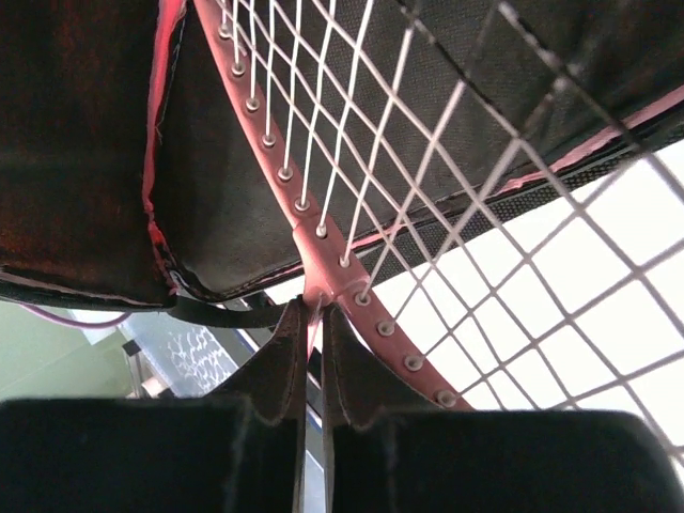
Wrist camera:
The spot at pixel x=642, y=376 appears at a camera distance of 18.6 cm.
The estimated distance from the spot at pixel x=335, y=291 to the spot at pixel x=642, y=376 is 14.2 cm.
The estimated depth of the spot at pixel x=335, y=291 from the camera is 12.2 cm.
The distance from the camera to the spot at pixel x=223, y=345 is 51.2 cm.
